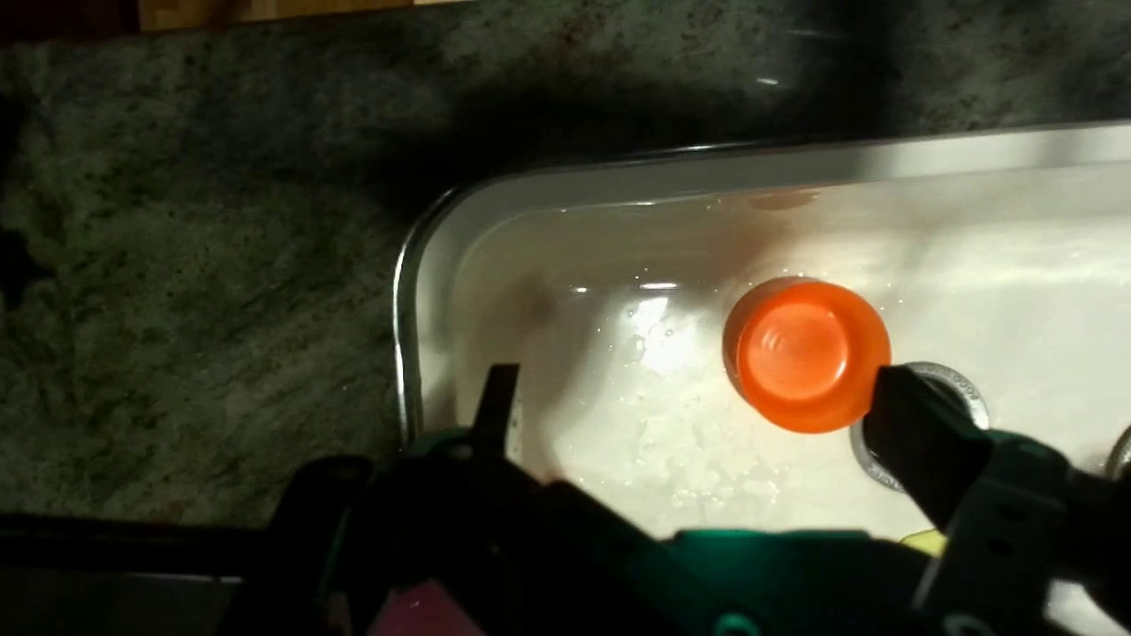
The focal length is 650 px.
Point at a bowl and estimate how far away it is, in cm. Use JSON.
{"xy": [804, 353], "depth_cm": 53.6}
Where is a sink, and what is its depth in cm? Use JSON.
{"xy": [1015, 230], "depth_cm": 51.6}
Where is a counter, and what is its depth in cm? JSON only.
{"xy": [212, 264], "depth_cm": 36.8}
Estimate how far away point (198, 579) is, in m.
0.32
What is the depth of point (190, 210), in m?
0.37
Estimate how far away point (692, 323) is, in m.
0.55
